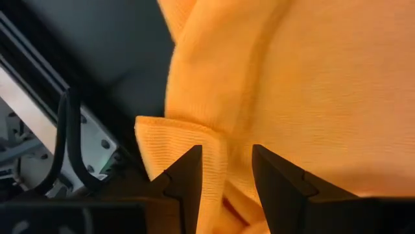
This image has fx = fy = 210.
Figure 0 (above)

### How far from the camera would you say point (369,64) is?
85 mm

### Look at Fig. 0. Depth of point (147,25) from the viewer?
129 mm

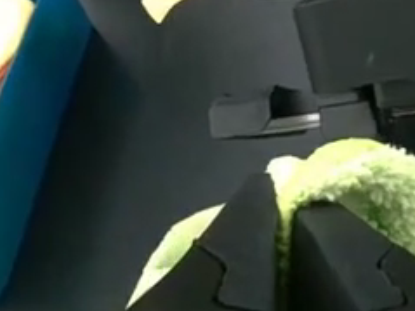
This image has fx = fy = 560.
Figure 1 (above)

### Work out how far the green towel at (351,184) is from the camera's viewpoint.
98 mm

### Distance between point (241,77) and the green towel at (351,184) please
278 mm

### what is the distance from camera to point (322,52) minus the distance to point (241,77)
-187 mm

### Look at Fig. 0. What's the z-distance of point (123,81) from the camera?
160 mm

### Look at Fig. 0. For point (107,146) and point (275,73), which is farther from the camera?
point (107,146)

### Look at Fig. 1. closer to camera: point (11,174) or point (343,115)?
point (343,115)

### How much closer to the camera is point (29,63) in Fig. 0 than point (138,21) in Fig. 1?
257 mm

